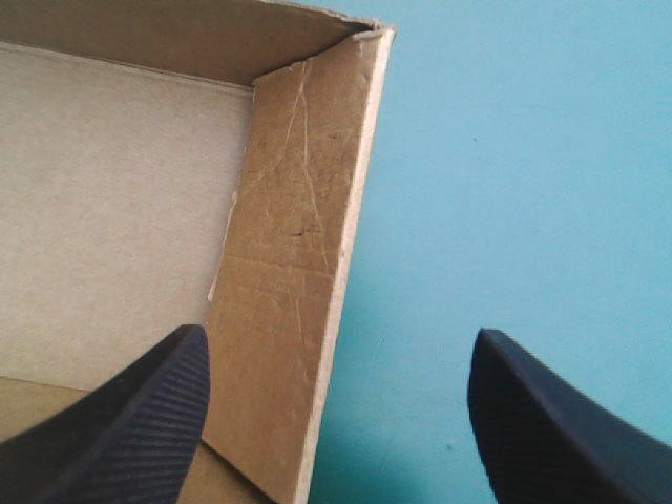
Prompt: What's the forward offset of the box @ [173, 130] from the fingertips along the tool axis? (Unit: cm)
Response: 18.1 centimetres

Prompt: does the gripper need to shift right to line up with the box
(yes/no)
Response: No

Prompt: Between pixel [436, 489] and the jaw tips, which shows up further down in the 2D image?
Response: Pixel [436, 489]

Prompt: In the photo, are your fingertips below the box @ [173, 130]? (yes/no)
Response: Yes

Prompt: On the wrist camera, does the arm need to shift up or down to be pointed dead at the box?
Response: Up

